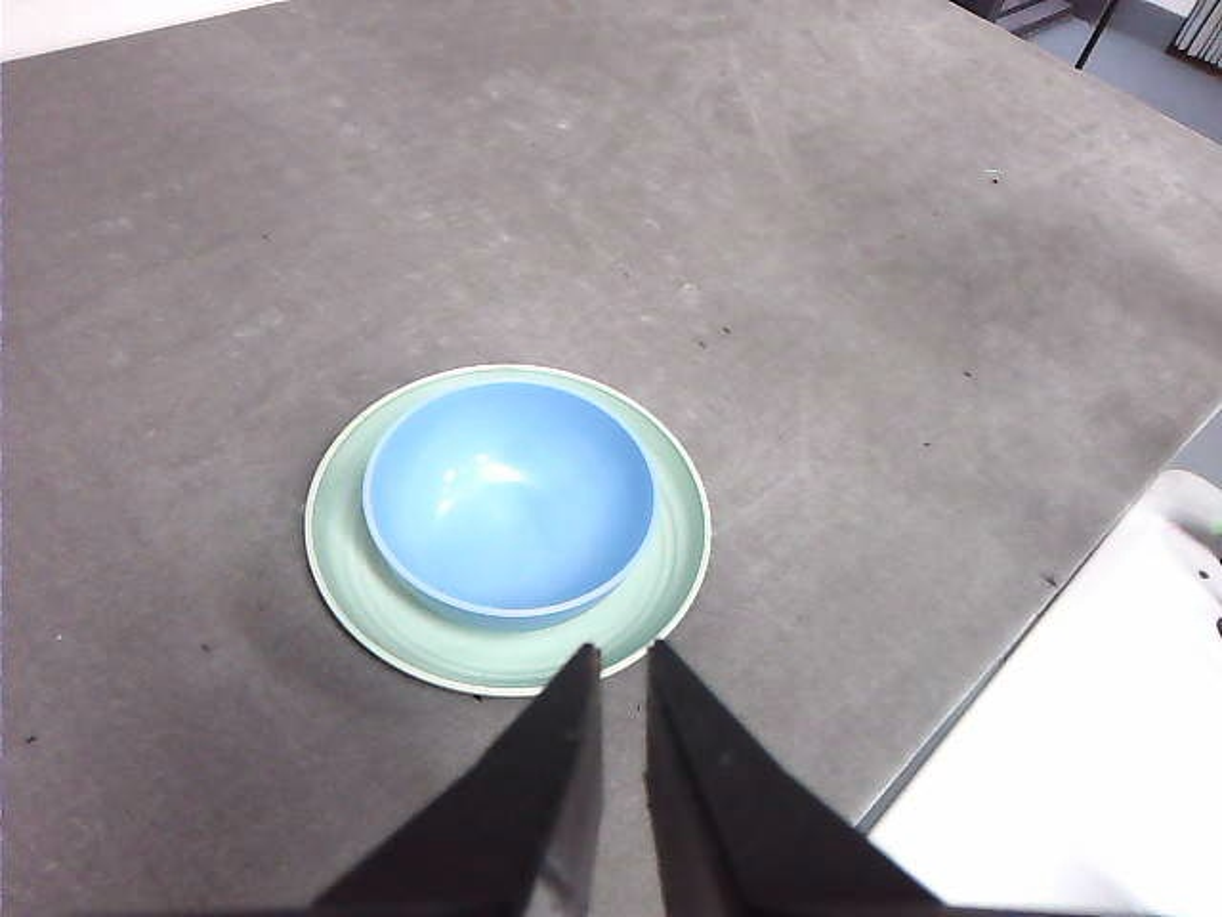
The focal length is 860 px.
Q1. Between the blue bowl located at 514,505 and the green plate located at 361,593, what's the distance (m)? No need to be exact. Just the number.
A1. 0.09

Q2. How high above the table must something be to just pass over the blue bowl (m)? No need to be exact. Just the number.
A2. 0.04

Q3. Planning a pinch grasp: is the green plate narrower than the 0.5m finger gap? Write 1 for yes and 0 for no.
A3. 1

